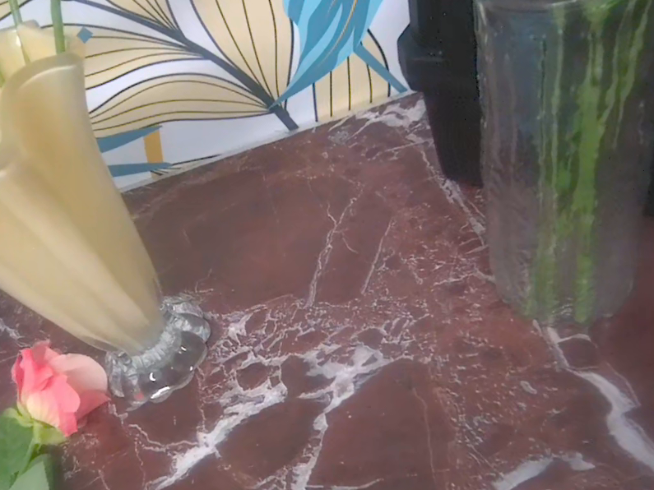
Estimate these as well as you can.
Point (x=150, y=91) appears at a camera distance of 564 millimeters.
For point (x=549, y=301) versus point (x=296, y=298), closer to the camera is point (x=549, y=301).
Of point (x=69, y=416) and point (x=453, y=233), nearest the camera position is point (x=69, y=416).
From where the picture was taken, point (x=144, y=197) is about 580 millimeters away.
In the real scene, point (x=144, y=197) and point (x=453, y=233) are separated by 326 millimeters, point to point.
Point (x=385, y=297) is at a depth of 411 millimeters.
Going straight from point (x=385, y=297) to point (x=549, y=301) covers 108 millimeters.
